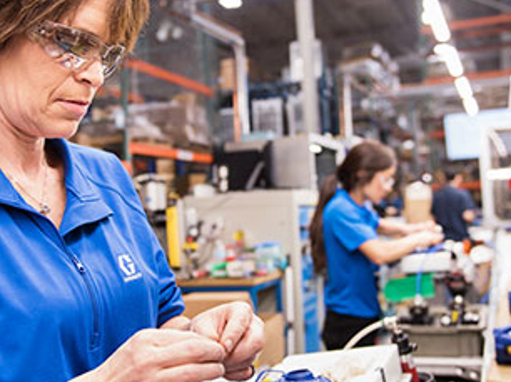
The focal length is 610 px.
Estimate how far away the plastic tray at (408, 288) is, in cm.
303.7
